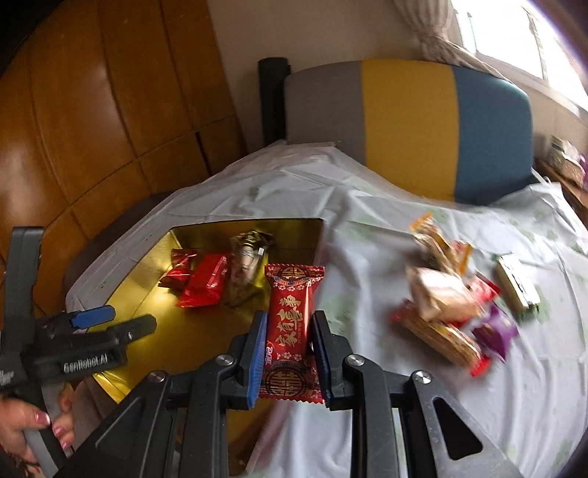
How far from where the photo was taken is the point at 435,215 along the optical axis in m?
0.322

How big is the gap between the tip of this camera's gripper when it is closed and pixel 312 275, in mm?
29

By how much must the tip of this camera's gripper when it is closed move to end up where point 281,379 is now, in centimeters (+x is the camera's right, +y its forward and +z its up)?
(-0.4, -3.6, -2.0)

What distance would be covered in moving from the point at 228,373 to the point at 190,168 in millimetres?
1239

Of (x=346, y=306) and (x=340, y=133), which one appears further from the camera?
(x=340, y=133)

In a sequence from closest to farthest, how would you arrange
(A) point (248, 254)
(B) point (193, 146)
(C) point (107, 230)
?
1. (A) point (248, 254)
2. (C) point (107, 230)
3. (B) point (193, 146)

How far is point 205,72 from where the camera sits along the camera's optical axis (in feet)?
3.069

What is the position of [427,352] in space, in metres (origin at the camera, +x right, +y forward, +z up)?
(0.134, 0.174, -0.092)

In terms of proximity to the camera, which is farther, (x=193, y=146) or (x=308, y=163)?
(x=193, y=146)

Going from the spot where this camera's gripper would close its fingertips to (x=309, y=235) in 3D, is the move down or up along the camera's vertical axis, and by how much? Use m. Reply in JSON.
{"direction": "up", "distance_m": 0.064}

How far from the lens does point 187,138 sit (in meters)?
1.007

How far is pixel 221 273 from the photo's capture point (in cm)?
30.3

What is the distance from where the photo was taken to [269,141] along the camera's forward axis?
107.2cm

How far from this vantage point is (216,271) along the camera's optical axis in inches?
11.77

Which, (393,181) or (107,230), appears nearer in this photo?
(107,230)

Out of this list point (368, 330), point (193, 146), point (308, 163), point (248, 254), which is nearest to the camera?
point (368, 330)

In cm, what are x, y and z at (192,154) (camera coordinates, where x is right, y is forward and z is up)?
(-52.2, 106.3, 55.5)

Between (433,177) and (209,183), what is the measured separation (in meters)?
0.820

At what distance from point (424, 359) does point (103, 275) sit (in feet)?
2.020

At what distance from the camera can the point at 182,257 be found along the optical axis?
1.077 ft

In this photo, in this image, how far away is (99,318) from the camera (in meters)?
0.178

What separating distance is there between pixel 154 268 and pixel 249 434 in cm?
29.6

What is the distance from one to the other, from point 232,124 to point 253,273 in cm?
136.1

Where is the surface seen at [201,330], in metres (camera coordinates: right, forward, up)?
(-0.104, 0.246, -0.089)

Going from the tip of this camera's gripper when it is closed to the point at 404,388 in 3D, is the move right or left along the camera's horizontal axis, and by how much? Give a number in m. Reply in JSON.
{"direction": "right", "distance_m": 0.041}

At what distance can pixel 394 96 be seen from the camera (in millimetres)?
620

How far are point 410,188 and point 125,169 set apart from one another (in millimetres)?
1216
